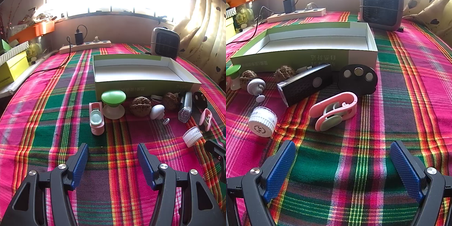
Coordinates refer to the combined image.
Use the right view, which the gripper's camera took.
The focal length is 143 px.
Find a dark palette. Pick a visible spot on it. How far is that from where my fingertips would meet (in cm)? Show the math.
Where the fingertips would meet: pixel (342, 144), depth: about 12.9 cm
Dark palette: pixel (358, 78), depth: about 16.0 cm
Forward = object depth - fingertip depth = 16.0 - 12.9 = 3.1 cm
Right of the fingertips: about 1.8 cm
Down from the fingertips: about -6.6 cm
Total distance = sqrt(forward^2 + right^2 + down^2) = sqrt(3.1^2 + 1.8^2 + (-6.6)^2) = 7.5 cm
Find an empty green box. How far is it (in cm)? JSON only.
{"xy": [305, 57], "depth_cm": 18.1}
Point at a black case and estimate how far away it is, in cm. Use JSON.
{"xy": [305, 86], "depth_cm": 15.2}
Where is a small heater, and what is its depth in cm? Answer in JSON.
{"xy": [381, 7], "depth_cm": 29.3}
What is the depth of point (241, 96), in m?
0.168
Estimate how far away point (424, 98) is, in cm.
16.2
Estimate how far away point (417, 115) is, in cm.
14.4
